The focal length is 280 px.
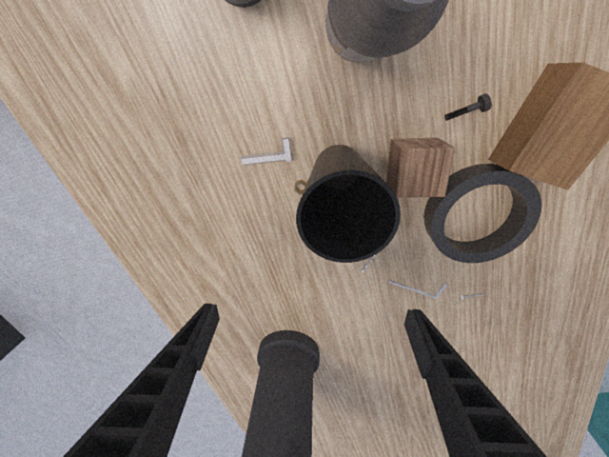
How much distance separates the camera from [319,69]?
0.24 m

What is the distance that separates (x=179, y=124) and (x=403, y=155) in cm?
20.9

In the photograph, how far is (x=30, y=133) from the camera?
0.28m

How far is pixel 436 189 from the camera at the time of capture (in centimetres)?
24.7

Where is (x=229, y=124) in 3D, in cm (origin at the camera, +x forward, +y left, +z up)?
(27.0, 7.1, 9.9)

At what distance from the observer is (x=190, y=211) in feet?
1.04

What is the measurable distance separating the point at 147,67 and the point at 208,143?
3.08 inches

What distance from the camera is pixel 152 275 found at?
36.5 centimetres

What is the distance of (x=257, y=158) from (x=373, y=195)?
11.8cm

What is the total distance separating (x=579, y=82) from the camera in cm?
20.9

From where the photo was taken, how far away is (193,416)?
227.4 cm

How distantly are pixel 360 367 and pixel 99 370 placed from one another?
238.0 cm

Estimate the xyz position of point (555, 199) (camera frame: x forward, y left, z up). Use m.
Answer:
(0.290, -0.255, 0.030)

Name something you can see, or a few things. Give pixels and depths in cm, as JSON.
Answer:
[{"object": "hex key", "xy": [271, 156], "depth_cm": 27.5}, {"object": "block", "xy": [558, 125], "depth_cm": 22.4}, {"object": "bolt", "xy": [480, 105], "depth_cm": 24.3}, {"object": "nut", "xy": [298, 183], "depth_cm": 28.8}, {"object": "cube", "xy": [419, 167], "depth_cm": 23.8}, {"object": "cup", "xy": [346, 208], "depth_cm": 25.9}]

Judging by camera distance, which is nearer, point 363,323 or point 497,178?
point 497,178

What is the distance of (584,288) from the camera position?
1.119 feet

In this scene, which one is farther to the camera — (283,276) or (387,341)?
(387,341)

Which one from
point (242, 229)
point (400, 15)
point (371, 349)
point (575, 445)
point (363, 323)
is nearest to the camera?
point (400, 15)
